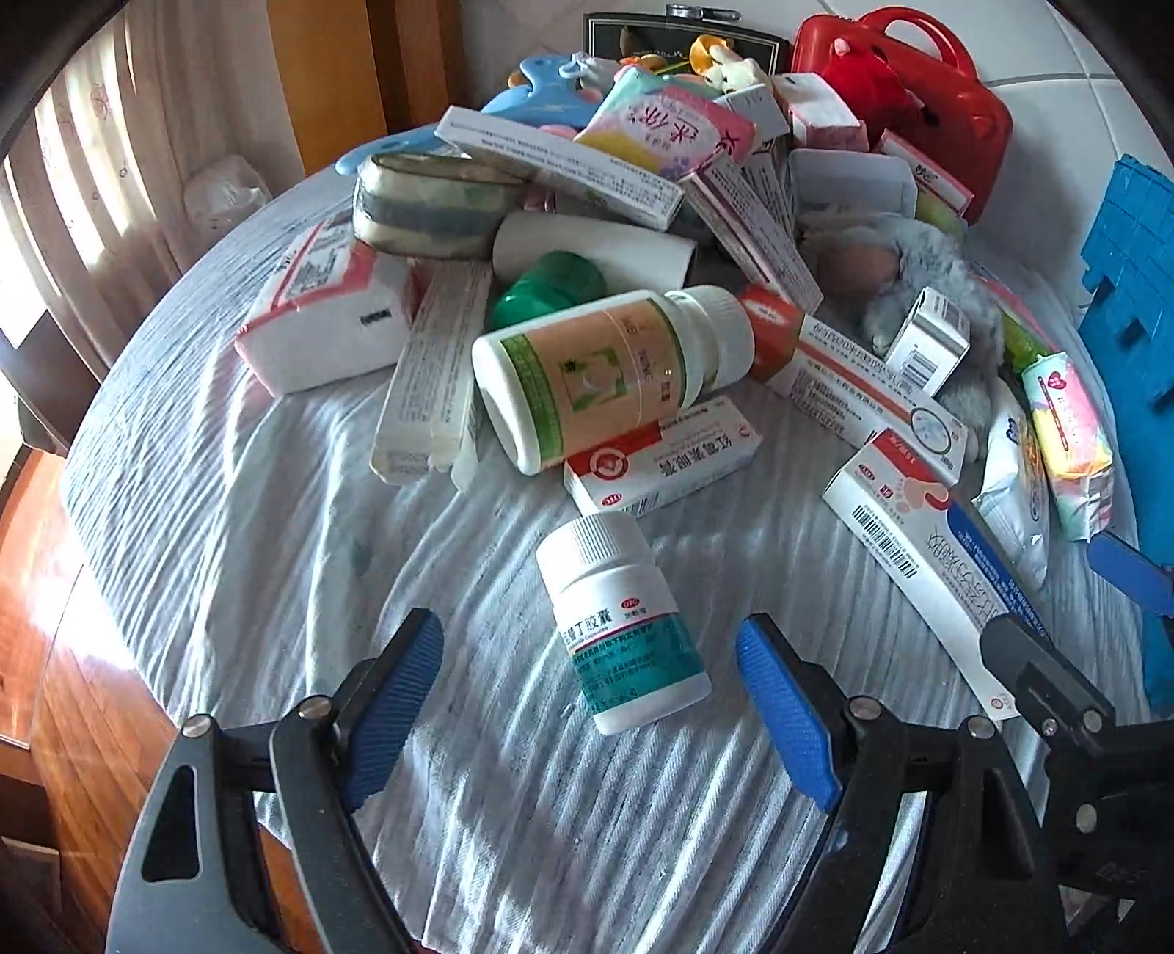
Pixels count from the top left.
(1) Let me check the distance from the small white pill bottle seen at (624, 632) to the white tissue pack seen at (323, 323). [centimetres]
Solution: 18 cm.
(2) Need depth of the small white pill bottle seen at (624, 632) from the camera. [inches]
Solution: 4 in.
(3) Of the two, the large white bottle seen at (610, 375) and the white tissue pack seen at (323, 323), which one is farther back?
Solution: The white tissue pack.
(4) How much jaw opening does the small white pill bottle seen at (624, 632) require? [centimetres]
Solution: 3 cm.
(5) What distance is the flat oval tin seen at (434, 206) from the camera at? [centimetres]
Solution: 17 cm.
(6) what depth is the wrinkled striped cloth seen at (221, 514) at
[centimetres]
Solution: 16 cm.
